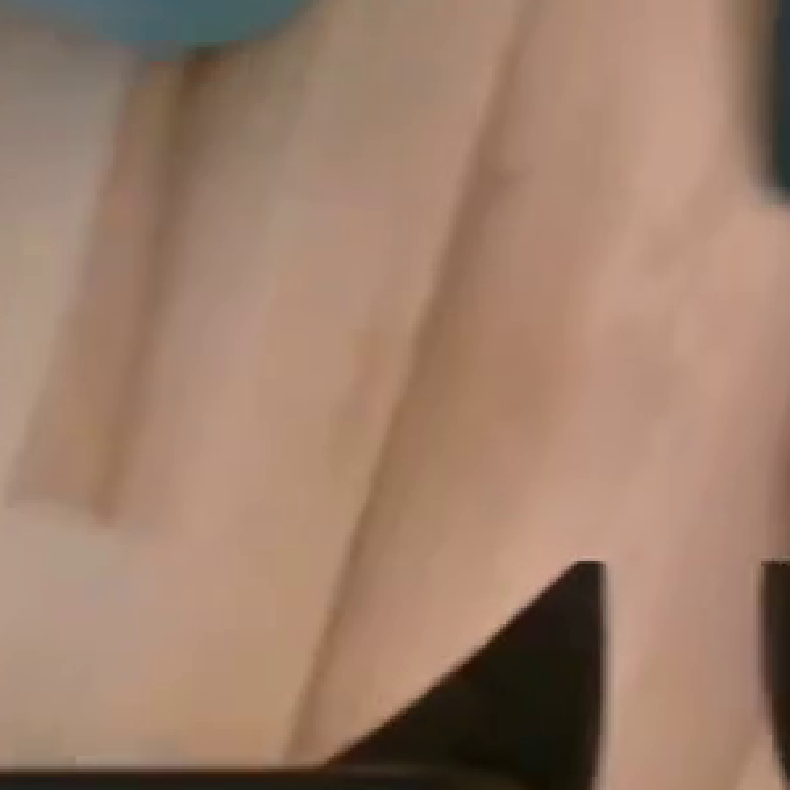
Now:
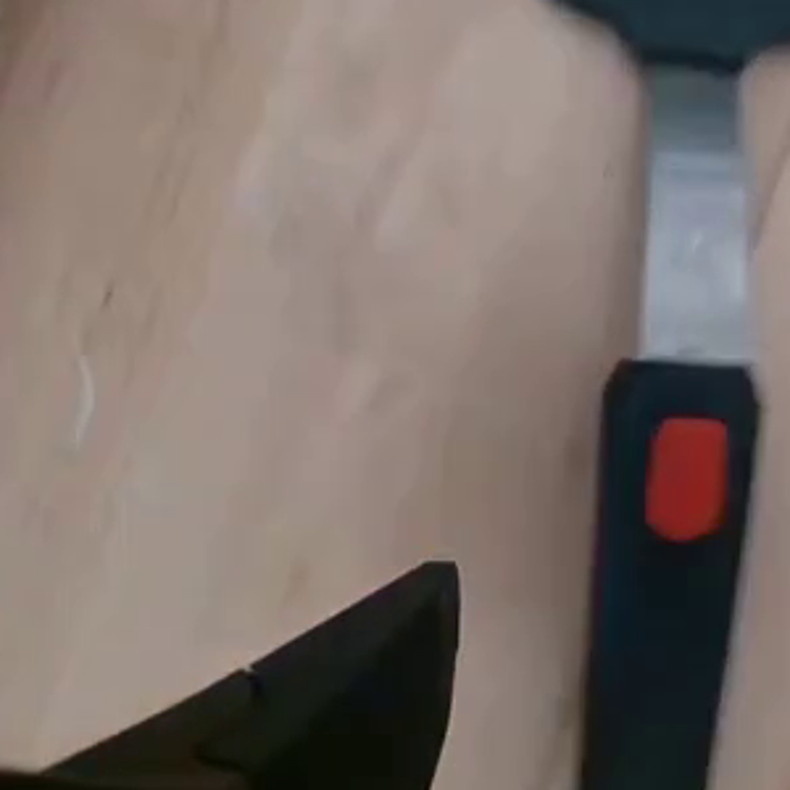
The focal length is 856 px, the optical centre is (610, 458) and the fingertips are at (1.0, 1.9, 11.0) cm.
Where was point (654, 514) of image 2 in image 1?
out of view
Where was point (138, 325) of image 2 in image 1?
[539, 409]
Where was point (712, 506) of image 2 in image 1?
out of view
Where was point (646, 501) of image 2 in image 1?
out of view
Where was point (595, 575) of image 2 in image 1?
out of view
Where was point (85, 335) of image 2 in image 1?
[509, 416]
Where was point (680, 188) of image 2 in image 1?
out of view
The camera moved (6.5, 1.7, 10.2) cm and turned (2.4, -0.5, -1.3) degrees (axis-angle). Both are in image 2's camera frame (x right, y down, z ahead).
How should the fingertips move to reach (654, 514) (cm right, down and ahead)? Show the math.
Match in image 1: out of view, so can't triangulate
Depth: about 14.2 cm
Right of the camera = (x - centre x) * depth / focal length = (654 - 610) * 14.2 / 856 = 0.7 cm
Down from the camera = (y - centre y) * depth / focal length = (514 - 458) * 14.2 / 856 = 0.9 cm
Offset = (right, down, depth) - fingertips = (0.7, 0.9, 14.2) - (1.0, 1.9, 11.0) = (-0.3, -1.0, 3.2) cm
Between the fingers? no
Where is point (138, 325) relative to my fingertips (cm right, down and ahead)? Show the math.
Match in image 1: (539, 409)
Lens distortion: small
With the camera's turn undone = (539, 409) rotated by (-2.4, 0.5, 1.3) degrees = (547, 443)
Shift in x = 547 - 138 = 409 px
Pixels from centre = 547 - 610 = -63 px
Depth = (focal length * move right - pixels from centre * move ahead) / shift = (856 * 6.5 - (-63) * 10.2) / 409 = (5564 - (-642.6)) / 409 = 6206.6 / 409 = 15.2 cm
Right of the camera = (x - centre x) * depth / focal length = (138 - 610) * 15.2 / 856 = -8.4 cm
Down from the camera = (y - centre y) * depth / focal length = (325 - 458) * 15.2 / 856 = -2.4 cm
Offset = (right, down, depth) - fingertips = (-8.4, -2.4, 15.2) - (1.0, 1.9, 11.0) = (-9.4, -4.3, 4.2) cm
Between the fingers? no
